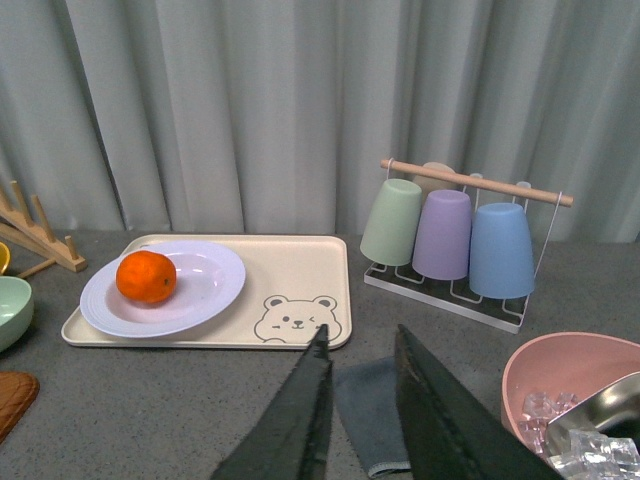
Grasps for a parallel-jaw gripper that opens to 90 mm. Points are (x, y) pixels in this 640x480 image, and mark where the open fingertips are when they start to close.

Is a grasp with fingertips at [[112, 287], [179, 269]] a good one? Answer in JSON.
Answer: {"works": true}

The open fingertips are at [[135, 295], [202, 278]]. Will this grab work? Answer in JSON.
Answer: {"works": false, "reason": "slips"}

